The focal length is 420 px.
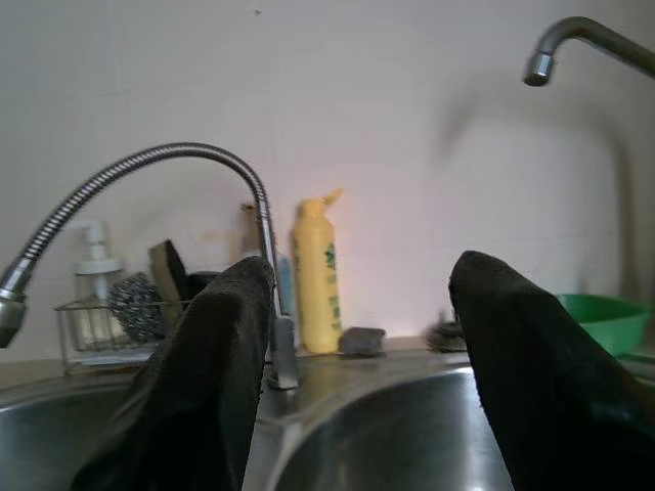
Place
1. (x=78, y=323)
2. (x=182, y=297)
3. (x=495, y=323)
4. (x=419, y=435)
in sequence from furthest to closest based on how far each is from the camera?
(x=78, y=323), (x=182, y=297), (x=419, y=435), (x=495, y=323)

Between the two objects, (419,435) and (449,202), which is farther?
(449,202)

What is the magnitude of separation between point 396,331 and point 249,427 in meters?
0.472

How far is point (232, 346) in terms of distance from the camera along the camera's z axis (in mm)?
65

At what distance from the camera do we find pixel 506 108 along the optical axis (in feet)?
1.660

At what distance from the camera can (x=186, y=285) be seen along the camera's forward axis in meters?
0.484

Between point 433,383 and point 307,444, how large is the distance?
0.491 ft

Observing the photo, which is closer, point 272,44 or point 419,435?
point 419,435

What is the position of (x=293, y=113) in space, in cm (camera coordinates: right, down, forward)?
(-4.3, -16.4, 52.9)

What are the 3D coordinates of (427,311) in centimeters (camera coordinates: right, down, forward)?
(12.7, 8.9, 52.4)

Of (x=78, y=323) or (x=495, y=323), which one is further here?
(x=78, y=323)

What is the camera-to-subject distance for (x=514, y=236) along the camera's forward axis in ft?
1.680

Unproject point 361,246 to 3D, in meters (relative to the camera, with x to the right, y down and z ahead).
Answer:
(0.044, 0.006, 0.524)

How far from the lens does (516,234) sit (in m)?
0.512

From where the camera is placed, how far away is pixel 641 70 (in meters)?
0.403

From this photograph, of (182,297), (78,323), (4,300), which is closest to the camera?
(4,300)

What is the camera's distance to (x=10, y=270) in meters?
0.323

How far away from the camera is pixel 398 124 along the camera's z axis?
20.38 inches

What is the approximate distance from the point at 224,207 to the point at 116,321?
0.196m

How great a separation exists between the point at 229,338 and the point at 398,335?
487 millimetres

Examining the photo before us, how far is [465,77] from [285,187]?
10.33 inches

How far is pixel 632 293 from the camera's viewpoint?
501 mm

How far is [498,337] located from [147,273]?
0.543 m
